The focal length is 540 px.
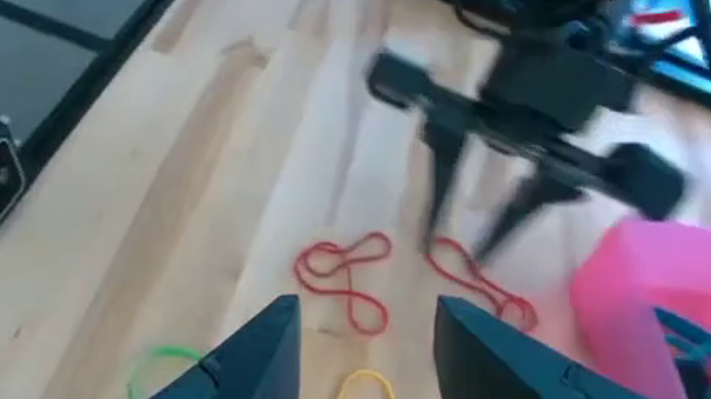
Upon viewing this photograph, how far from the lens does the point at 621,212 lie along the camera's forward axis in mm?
485

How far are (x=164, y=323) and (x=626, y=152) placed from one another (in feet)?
0.904

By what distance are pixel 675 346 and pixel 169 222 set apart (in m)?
0.356

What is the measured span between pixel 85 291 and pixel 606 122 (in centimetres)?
50.3

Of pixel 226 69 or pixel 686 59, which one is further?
pixel 686 59

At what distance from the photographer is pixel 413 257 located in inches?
15.10

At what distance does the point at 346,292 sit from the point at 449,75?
0.270m

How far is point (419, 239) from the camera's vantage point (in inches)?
15.58

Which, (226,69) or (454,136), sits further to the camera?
(226,69)

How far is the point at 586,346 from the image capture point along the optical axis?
0.383m

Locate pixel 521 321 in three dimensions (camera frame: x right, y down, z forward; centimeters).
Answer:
(11.5, 8.5, 37.9)

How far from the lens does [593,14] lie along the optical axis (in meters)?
0.298

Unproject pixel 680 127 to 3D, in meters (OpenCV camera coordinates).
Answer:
(0.347, -0.076, 0.603)

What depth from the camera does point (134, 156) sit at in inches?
14.24

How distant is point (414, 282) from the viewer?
0.371 metres

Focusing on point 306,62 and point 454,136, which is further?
point 306,62

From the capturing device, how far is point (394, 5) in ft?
1.893

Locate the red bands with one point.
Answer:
[483,287]
